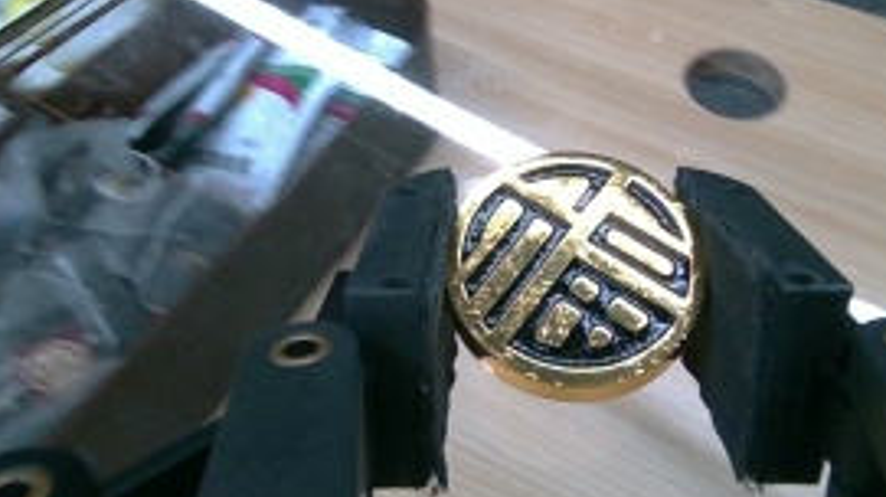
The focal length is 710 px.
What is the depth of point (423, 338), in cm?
7.3
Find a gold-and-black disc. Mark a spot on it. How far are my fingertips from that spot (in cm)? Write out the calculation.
Where the fingertips would meet: pixel (558, 214), depth ≈ 11.2 cm
Gold-and-black disc: pixel (573, 246), depth ≈ 9.0 cm
Forward = object depth - fingertip depth = 9.0 - 11.2 = -2.2 cm
Right of the fingertips ≈ 0.0 cm
Down from the fingertips ≈ 0.3 cm
Total distance = sqrt(forward^2 + right^2 + down^2) = sqrt((-2.2)^2 + 0.0^2 + 0.3^2) = 2.2 cm
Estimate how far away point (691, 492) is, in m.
0.236
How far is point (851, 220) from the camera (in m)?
0.302
